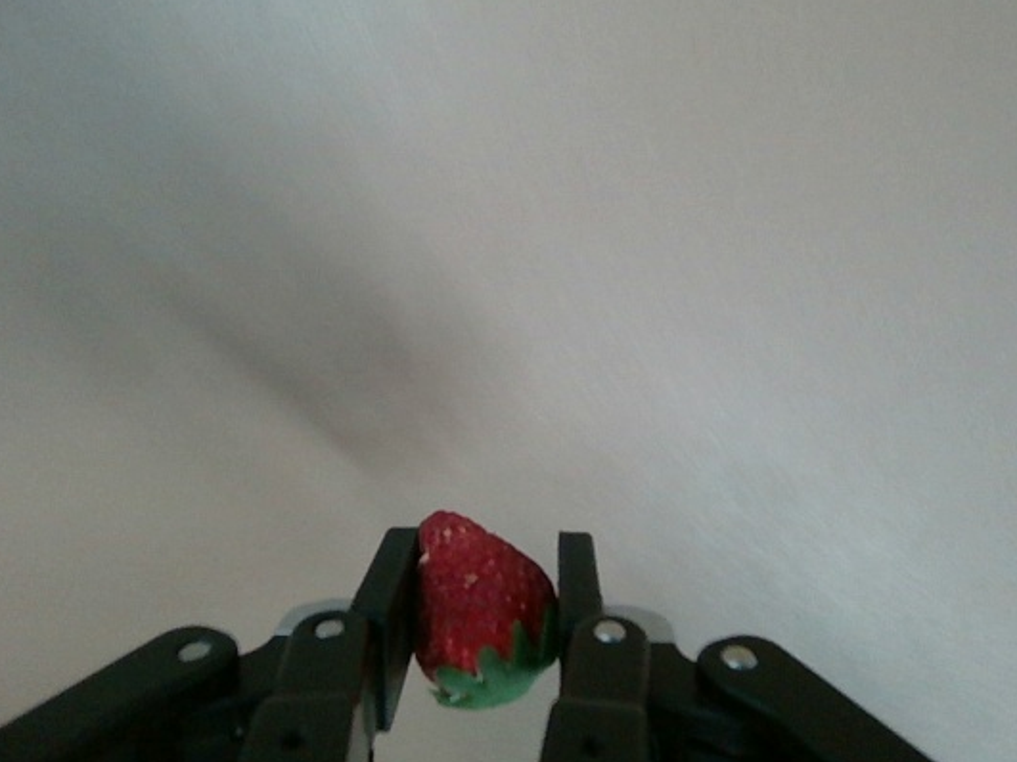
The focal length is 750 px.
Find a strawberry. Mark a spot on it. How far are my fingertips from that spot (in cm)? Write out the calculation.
Where the fingertips would meet: pixel (488, 602), depth: about 16.4 cm
Strawberry: pixel (487, 602), depth: about 13.1 cm
Ahead = object depth - fingertip depth = 13.1 - 16.4 = -3.3 cm
Right of the fingertips: about 0.2 cm
Down from the fingertips: about -1.3 cm
Distance = sqrt(ahead^2 + right^2 + down^2) = sqrt((-3.3)^2 + 0.2^2 + (-1.3)^2) = 3.6 cm
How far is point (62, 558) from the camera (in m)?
0.224
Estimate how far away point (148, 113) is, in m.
0.215
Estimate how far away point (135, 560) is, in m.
0.226
